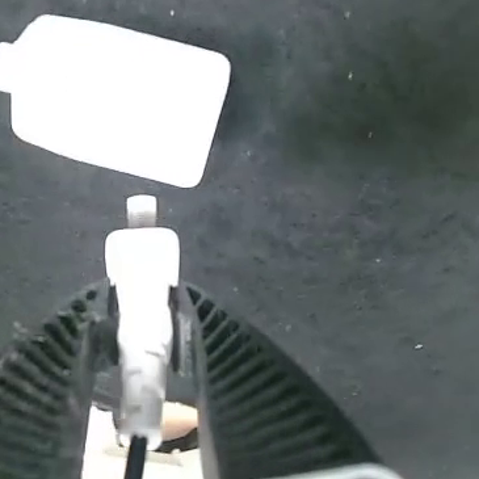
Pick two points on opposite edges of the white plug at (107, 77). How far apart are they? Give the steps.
Real size ≈ 3.3 cm
Opposite edges: (86, 162), (120, 27)
Apparent size = √((120 - 86)² + (162 - 27)²) = 139 px
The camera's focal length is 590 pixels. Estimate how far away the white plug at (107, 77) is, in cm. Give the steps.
Depth = focal length · real size / apparent size = 590 · 3.3 / 139 = 14.0 cm
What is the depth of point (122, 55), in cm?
13.6
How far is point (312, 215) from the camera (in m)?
0.176
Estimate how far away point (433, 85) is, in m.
0.148
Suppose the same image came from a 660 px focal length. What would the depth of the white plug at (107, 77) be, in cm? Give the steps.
Depth = focal length · real size / apparent size = 660 · 3.3 / 139 = 15.7 cm
